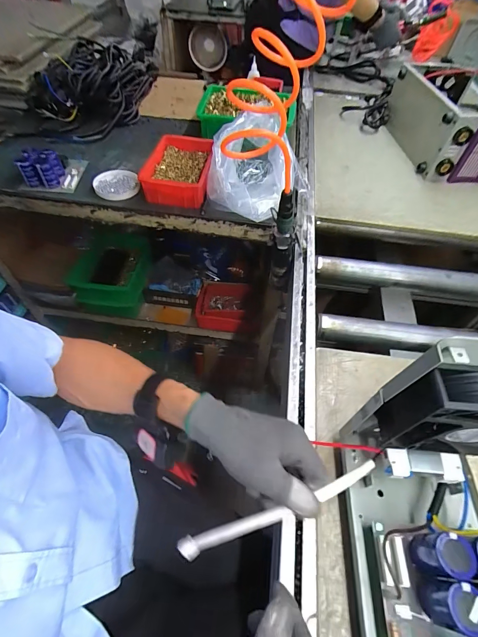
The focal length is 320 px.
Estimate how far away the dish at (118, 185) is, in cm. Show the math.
Edges: (92, 185), (139, 185)
Physical size ≈ 11.0 cm
Size in pixels = 139 - 92 = 47 px
Distance = focal length * physical size / size in pixels = 320 * 11.0 / 47 = 74.9 cm
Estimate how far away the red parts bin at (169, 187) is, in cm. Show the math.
Edges: (175, 135), (175, 207)
Physical size ≈ 16.5 cm
Size in pixels = 207 - 135 = 72 px
Distance = focal length * physical size / size in pixels = 320 * 16.5 / 72 = 73.3 cm
